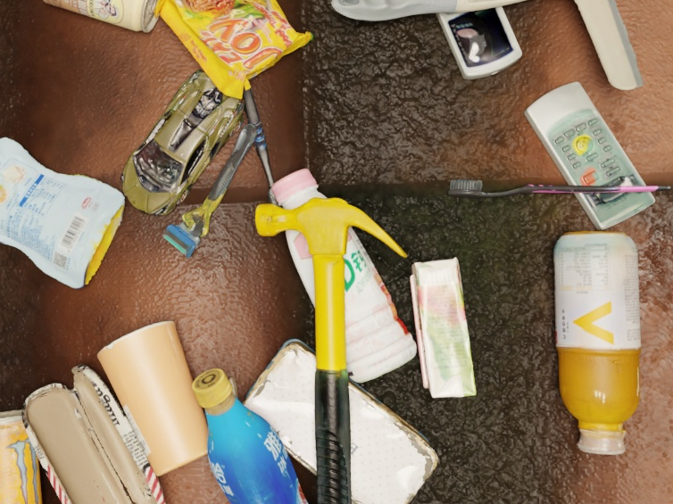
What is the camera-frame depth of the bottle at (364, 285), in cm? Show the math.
Opposite edges: (287, 175), (389, 372)
Actual span across the view ≈ 20.6 cm
Apparent span = √((389 − 287)² + (372 − 175)²) = 222 px
Focal length ≈ 820 px
Depth = focal length × actual span / apparent span = 820 × 20.6 / 222 = 76.1 cm
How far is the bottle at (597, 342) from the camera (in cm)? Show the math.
Opposite edges: (594, 231), (602, 455)
Actual span across the view ≈ 19.6 cm
Apparent span = √((602 − 594)² + (455 − 231)²) = 224 px
Depth = focal length × actual span / apparent span = 820 × 19.6 / 224 = 71.8 cm
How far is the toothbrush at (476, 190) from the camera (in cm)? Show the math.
Opposite edges: (449, 188), (670, 188)
Actual span across the view ≈ 20.2 cm
Apparent span = 670 − 449 = 221 px
Depth = focal length × actual span / apparent span = 820 × 20.2 / 221 = 75.0 cm
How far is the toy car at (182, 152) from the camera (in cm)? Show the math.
Opposite edges: (218, 90), (134, 207)
Actual span across the view ≈ 14.2 cm
Apparent span = √((218 − 134)² + (207 − 90)²) = 144 px
Depth = focal length × actual span / apparent span = 820 × 14.2 / 144 = 80.9 cm
